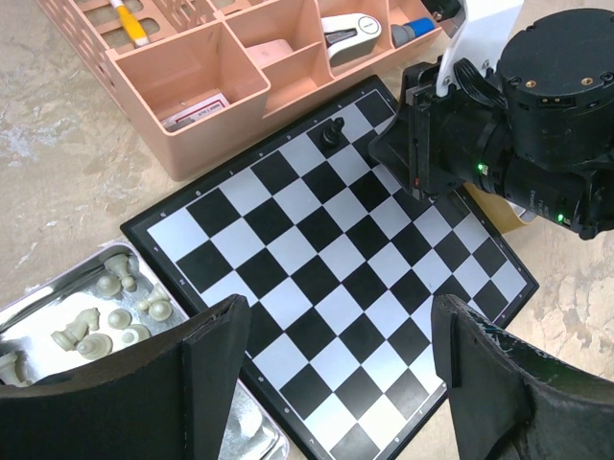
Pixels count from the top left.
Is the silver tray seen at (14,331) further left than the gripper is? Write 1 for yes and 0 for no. 1
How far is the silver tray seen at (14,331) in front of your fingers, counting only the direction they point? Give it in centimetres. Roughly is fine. 6 cm.
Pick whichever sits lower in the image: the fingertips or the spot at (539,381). The spot at (539,381).
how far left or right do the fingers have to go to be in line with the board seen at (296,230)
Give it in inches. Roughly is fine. Left: 2 in.
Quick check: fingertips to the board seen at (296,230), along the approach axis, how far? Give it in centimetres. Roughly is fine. 16 cm.
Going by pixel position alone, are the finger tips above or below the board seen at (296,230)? Below.
